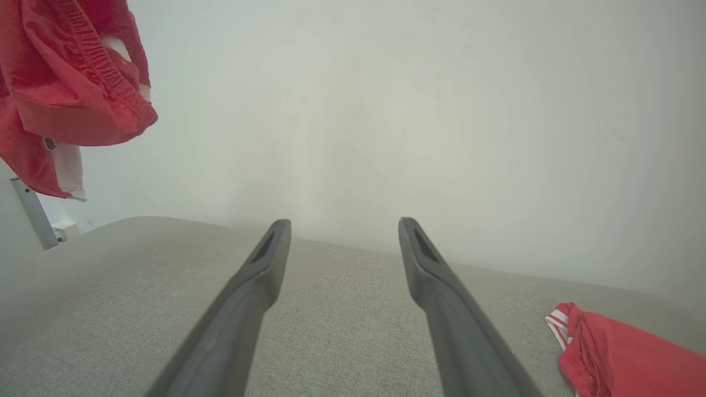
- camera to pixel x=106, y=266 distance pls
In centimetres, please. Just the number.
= 40
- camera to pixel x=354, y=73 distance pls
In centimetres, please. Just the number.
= 51
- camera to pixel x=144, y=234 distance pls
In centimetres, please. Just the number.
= 50
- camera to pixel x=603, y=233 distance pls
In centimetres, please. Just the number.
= 48
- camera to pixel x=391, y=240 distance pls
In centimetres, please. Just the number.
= 61
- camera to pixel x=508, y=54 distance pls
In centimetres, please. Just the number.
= 43
